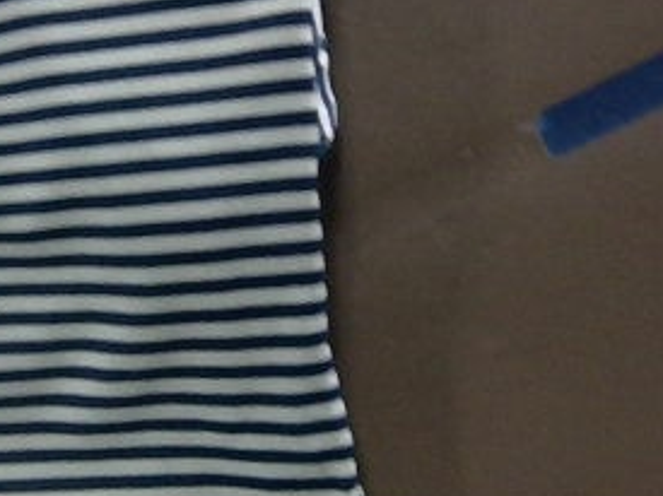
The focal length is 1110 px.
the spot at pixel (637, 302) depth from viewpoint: 24 centimeters
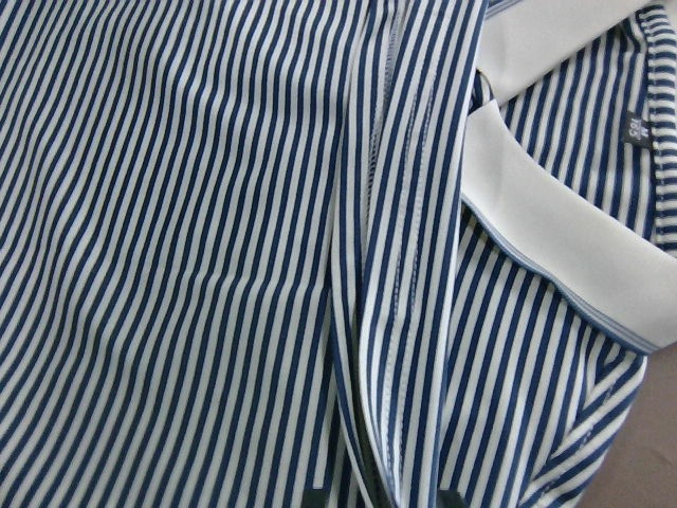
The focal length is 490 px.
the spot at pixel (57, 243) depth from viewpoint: 21 centimeters
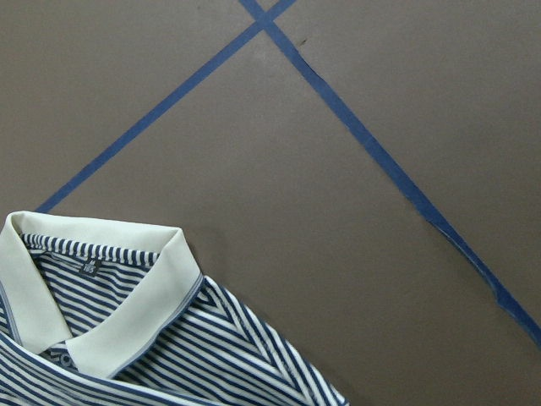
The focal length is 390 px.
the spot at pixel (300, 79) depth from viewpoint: 29 centimeters
